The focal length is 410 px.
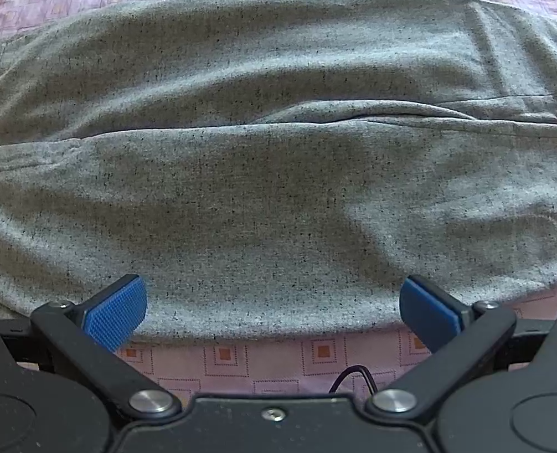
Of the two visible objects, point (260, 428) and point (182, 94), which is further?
point (182, 94)

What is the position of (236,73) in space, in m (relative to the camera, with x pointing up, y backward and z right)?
(0.137, -0.354, -0.038)

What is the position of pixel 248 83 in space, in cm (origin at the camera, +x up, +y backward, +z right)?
(12.7, -35.3, -2.6)

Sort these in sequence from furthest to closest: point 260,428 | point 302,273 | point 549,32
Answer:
point 549,32, point 302,273, point 260,428

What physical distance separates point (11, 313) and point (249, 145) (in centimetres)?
26.1

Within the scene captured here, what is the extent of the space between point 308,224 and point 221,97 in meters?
0.135

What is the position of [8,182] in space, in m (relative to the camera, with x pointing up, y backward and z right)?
(0.036, -0.330, -0.255)

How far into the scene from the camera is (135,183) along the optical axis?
0.333 meters

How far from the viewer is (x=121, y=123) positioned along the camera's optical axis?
0.349 meters

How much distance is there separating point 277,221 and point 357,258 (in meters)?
0.072

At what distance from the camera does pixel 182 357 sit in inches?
12.61

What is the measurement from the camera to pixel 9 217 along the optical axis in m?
0.327

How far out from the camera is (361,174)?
335 millimetres

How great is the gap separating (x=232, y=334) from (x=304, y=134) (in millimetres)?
169

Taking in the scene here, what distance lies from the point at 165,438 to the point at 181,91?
1.113 feet

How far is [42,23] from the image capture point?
1.316 feet

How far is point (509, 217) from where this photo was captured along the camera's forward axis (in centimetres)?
32.5

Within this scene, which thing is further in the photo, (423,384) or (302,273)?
(302,273)

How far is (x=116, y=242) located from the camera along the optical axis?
33.2 centimetres

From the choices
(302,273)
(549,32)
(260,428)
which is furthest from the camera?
(549,32)

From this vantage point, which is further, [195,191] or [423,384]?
[195,191]

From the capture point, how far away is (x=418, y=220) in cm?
33.2

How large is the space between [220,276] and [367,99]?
20.4 cm
